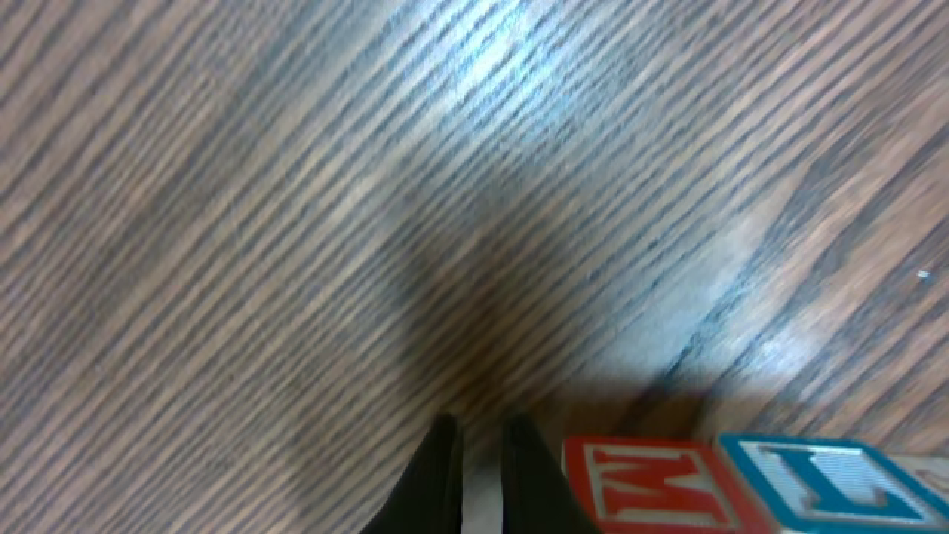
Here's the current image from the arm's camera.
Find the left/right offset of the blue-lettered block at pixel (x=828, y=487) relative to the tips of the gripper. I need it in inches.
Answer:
right 2.4 inches
